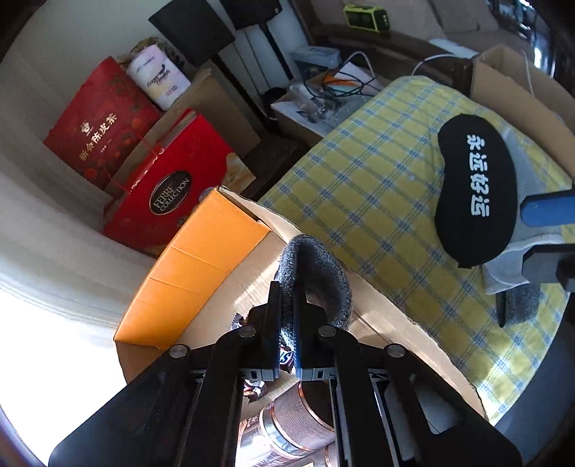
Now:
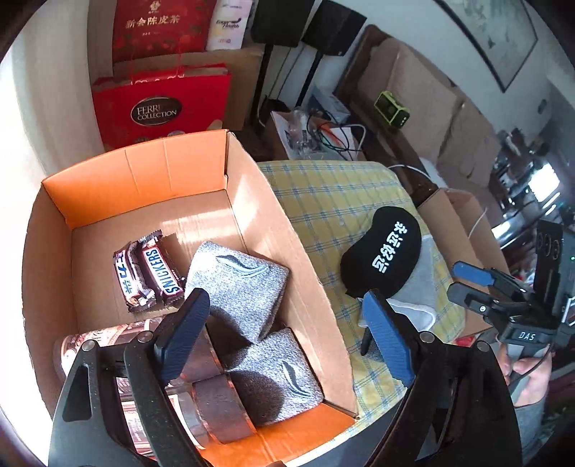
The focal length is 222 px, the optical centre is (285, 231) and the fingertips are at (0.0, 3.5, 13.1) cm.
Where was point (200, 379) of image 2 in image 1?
[328, 443]
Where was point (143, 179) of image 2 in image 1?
[187, 282]
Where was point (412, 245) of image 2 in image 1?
[500, 155]
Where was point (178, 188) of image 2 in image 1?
[225, 263]
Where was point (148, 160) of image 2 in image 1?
[175, 267]
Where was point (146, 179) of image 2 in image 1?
[189, 279]
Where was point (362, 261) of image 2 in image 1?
[458, 217]
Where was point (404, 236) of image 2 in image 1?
[485, 151]
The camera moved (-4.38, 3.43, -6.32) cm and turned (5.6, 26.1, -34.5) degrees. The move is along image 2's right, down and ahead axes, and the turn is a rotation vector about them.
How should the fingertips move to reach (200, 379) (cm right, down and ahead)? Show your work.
Same point in image 1: (328, 443)
Lens distortion: too large to triangulate
Depth by eye ≈ 13.9 cm
Right of the camera ≈ -6.8 cm
Down from the camera ≈ 11.9 cm
From the fingertips = (right, down, depth) − fingertips = (-6.8, 11.9, 13.9) − (0.0, 3.5, 13.1) = (-6.8, 8.4, 0.8) cm
Between the fingers? no
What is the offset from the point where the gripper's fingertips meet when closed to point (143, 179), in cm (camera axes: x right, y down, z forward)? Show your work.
Same point in image 1: (187, 282)
Lens distortion: too large to triangulate
Depth by eye ≈ 20.8 cm
Right of the camera ≈ -16.1 cm
Down from the camera ≈ -5.8 cm
From the fingertips = (right, down, depth) − fingertips = (-16.1, -5.8, 20.8) − (0.0, 3.5, 13.1) = (-16.1, -9.3, 7.7) cm
Between the fingers? no
